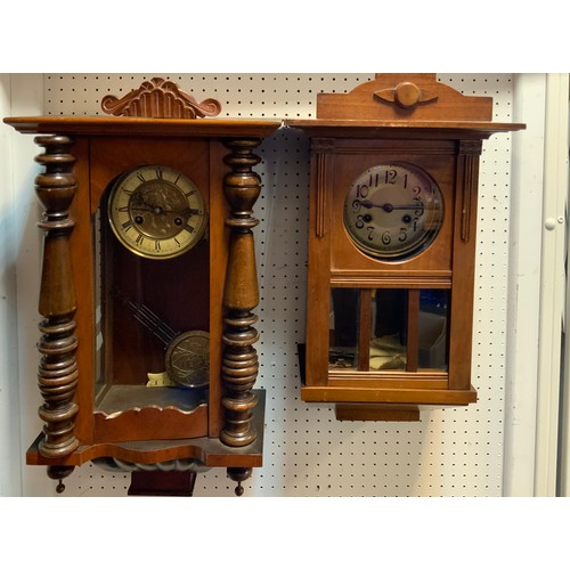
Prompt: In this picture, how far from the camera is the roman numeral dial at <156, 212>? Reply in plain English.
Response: The depth is 4.9 ft.

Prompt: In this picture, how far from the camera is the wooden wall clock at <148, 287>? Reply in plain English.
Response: The depth is 5.0 ft.

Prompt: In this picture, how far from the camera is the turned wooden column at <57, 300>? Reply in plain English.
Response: The depth is 4.7 ft.

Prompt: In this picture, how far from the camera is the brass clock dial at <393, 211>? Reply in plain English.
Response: The depth is 5.0 ft.

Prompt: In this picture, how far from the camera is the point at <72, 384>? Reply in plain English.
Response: The depth is 4.8 ft.

